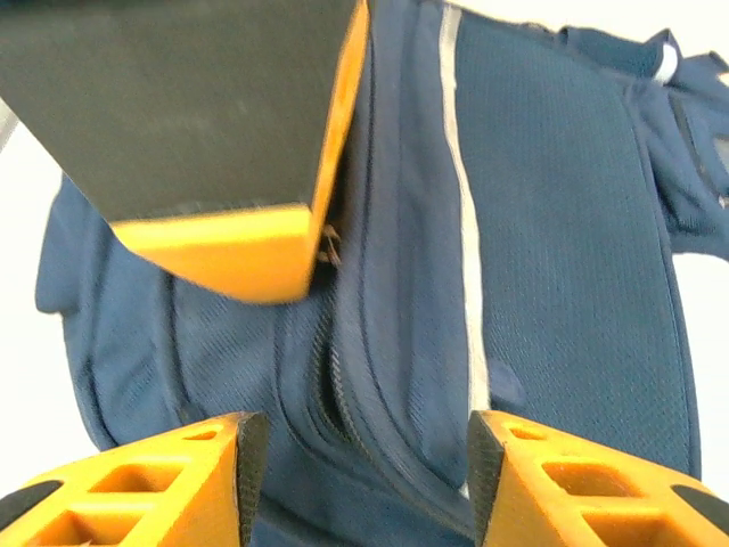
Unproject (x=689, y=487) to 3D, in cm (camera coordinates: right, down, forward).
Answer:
(4.6, 3.0, 6.2)

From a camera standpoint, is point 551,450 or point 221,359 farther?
point 221,359

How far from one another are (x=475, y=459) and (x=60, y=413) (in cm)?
18.1

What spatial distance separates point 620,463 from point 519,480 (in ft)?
0.058

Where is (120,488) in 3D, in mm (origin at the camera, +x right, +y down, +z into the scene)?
(-38, 33, 68)

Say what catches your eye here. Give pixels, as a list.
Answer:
- backpack [570,228]

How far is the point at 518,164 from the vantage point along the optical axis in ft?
0.608

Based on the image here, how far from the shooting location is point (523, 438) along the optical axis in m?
0.079

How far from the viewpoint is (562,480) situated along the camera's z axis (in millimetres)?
72

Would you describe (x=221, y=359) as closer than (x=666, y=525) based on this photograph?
No

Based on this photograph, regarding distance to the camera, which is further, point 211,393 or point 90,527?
point 211,393

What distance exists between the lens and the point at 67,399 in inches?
7.43

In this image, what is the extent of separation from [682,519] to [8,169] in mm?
298

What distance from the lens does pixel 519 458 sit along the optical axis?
0.070 m

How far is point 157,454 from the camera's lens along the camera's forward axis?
7.2cm

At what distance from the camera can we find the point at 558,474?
7.1 cm

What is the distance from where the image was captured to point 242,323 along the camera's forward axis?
0.147 meters
